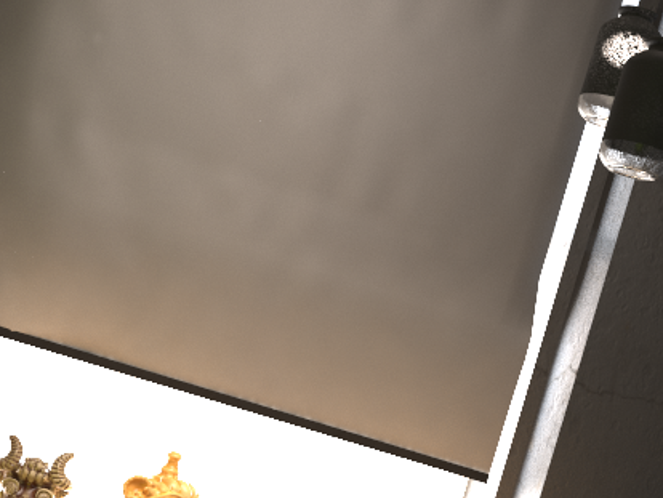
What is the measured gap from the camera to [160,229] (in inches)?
163

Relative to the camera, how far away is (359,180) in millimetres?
4271

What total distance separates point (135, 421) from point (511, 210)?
1.32 metres

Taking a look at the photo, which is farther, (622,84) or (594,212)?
(594,212)

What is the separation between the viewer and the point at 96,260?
4088 millimetres

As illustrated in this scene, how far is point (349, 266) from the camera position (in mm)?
4253

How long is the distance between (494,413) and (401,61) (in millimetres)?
1093

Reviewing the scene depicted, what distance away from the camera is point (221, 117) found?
419 centimetres

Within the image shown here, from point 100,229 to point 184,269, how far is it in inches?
10.9

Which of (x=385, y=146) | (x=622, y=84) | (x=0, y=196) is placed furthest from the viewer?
(x=385, y=146)

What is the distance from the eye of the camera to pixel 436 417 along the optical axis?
430 cm

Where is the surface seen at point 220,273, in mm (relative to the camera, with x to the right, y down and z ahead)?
(-329, 71, 4170)

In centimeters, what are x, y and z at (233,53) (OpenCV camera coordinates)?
(-29, -58, 420)

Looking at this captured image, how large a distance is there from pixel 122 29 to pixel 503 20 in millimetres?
1150

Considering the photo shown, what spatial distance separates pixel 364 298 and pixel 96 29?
1.12 meters

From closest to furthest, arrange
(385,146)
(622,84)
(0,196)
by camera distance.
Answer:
(622,84), (0,196), (385,146)

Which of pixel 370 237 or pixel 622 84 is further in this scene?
pixel 370 237

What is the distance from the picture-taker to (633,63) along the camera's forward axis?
2452 millimetres

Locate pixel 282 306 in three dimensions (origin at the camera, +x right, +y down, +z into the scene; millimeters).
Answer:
(-146, 171, 4205)

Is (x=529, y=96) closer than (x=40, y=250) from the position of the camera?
No

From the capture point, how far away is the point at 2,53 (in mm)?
4042

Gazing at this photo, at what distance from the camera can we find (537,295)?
440 cm

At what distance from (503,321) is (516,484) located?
491mm
